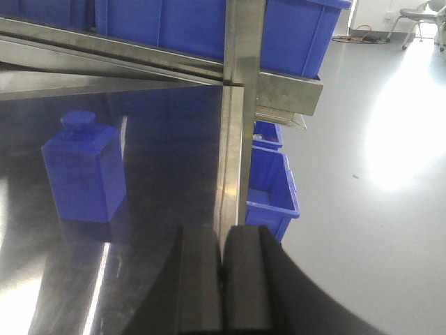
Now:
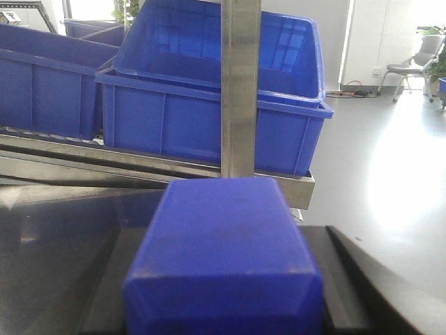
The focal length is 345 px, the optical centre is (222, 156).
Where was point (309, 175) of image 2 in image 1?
[318, 78]
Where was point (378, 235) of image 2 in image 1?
[375, 174]
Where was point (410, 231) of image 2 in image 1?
[407, 172]
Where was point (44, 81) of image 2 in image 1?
out of view
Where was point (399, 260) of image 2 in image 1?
[394, 198]
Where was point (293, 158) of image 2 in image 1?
[302, 57]
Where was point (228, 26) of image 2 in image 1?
out of view
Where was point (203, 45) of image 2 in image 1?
out of view
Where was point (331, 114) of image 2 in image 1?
out of view
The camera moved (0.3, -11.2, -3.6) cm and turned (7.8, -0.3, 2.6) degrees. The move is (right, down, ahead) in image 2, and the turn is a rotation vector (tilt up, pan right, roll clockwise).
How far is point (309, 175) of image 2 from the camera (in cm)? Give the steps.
Same point in image 1: (318, 78)
Lens distortion: small
Corrected for the turn = (318, 78) rotated by (-7.8, 0.3, -2.6) degrees = (315, 122)
Shift in y = 122 − 175 = -53 px
Pixels from centre = 122 − 156 = -34 px
Depth = (focal length × move down − pixels from centre × move ahead) ÷ shift = (345 × (-11.2) − (-34) × (-3.6)) ÷ (-53) = (-3864 − 122.4) ÷ (-53) = -3986.4 ÷ (-53) = 75.2 cm
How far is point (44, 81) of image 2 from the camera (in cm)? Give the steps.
Same point in image 1: out of view, so can't triangulate
Depth ≈ 78.6 cm
